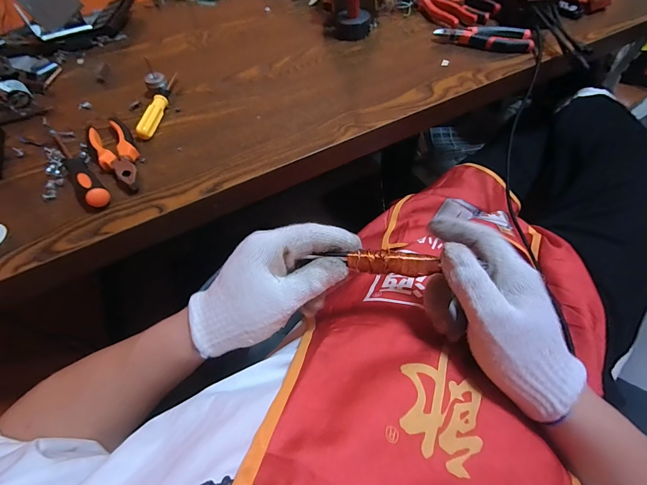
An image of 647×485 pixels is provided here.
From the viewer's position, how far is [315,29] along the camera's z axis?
2.019ft

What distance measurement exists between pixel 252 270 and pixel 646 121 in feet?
3.019

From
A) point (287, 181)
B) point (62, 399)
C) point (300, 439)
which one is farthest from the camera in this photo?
point (287, 181)

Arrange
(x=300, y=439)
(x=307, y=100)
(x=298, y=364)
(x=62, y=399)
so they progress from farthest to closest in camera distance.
(x=307, y=100), (x=62, y=399), (x=298, y=364), (x=300, y=439)

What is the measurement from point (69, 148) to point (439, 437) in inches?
21.63

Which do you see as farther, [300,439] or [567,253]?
[567,253]

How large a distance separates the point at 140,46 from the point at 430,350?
28.35 inches

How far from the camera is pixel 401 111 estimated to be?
1.497ft

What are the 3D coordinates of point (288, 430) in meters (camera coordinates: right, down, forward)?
(-0.023, 0.120, 0.204)

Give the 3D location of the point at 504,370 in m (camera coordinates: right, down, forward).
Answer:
(0.128, 0.090, 0.226)

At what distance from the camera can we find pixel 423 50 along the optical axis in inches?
21.72

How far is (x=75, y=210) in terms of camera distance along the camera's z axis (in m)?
0.385

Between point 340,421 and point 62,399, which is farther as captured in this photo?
point 62,399

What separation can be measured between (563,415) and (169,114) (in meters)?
0.564

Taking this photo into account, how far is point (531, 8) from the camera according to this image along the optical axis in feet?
1.777

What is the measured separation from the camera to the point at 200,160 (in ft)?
1.370

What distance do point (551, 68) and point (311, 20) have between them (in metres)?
0.452

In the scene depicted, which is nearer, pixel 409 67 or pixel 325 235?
pixel 325 235

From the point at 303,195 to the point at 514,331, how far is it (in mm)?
1093

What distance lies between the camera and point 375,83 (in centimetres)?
50.6

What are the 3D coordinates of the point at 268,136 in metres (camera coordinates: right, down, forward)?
(-0.077, -0.148, 0.446)

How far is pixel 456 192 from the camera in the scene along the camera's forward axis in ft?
1.858

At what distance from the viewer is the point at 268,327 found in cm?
26.3
